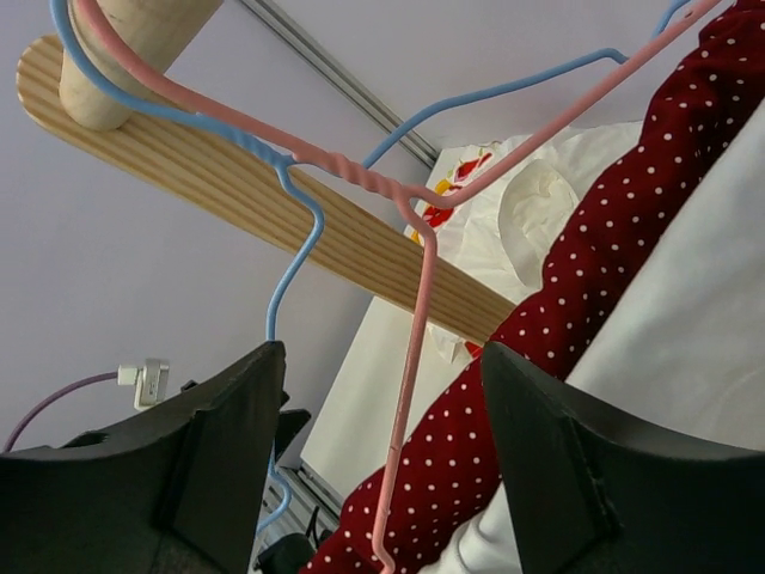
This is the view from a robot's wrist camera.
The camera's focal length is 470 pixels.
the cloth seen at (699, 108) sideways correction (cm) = 15 right
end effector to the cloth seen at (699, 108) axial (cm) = 12
